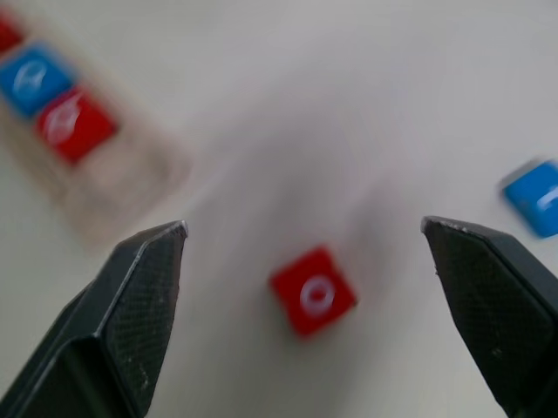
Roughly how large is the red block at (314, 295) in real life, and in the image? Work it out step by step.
Actual size: about 2.9 cm
Opposite edges: (294, 262), (331, 322)
Apparent size = sqrt((331 - 294)^2 + (322 - 262)^2) = 70 px
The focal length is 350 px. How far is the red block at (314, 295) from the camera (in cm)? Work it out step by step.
Depth = focal length * actual size / apparent size = 350 * 2.9 / 70 = 14.5 cm
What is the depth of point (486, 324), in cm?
7.3
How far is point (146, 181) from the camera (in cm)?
17.3
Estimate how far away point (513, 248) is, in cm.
7.2
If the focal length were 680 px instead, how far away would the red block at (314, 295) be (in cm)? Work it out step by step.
Depth = focal length * actual size / apparent size = 680 * 2.9 / 70 = 28.2 cm
